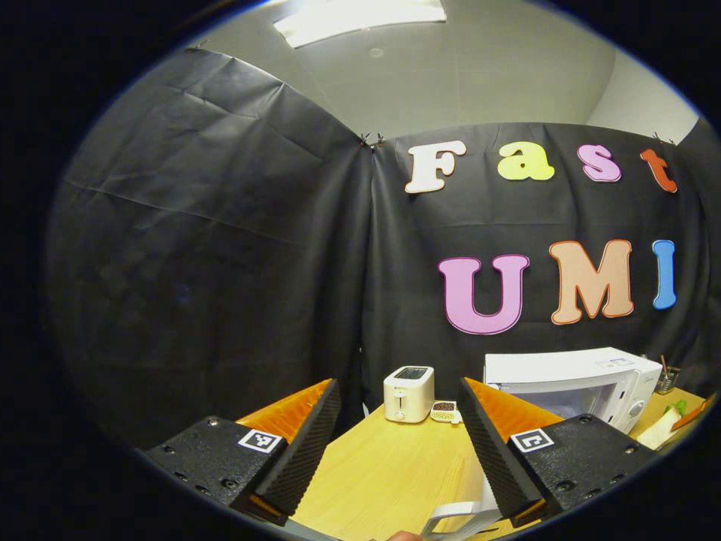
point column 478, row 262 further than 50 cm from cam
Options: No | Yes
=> Yes
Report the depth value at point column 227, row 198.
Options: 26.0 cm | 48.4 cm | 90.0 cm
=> 48.4 cm
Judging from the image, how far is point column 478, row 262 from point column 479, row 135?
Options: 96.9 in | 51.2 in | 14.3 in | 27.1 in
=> 27.1 in
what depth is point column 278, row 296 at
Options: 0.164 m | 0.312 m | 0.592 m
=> 0.592 m
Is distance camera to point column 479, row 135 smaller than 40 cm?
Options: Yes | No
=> No
